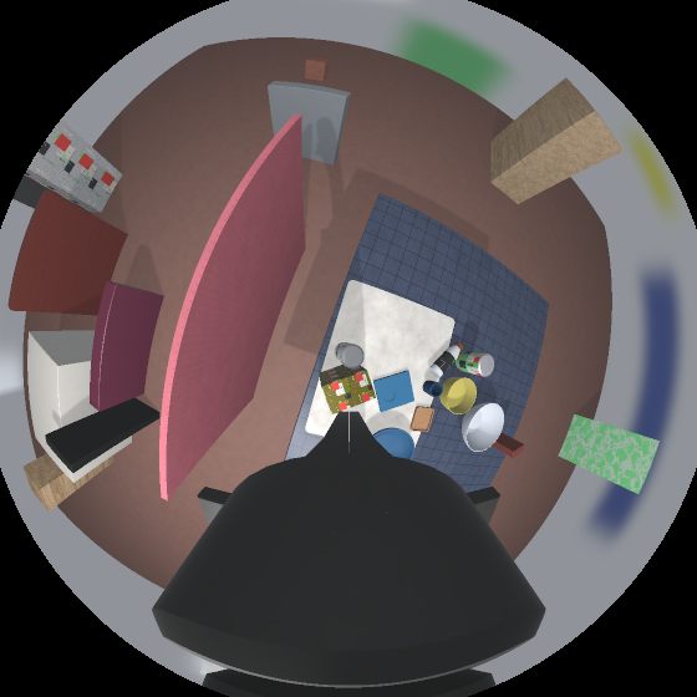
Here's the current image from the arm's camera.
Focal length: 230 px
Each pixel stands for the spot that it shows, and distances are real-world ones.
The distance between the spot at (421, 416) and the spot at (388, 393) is 14.0 cm.
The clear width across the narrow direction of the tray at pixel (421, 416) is 6.0 cm.
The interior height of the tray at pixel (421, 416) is 0.9 cm.
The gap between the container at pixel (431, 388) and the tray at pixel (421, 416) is 4.4 cm.
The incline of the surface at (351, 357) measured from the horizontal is 1°.
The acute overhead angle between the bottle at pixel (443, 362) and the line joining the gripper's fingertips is 42°.
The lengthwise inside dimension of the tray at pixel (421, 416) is 7.4 cm.
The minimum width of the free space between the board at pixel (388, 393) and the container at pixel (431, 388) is 3.7 cm.
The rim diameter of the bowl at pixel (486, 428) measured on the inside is 17.0 cm.
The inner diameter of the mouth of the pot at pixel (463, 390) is 11.3 cm.
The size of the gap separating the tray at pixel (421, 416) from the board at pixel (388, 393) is 2.6 cm.
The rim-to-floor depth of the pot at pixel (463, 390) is 5.2 cm.
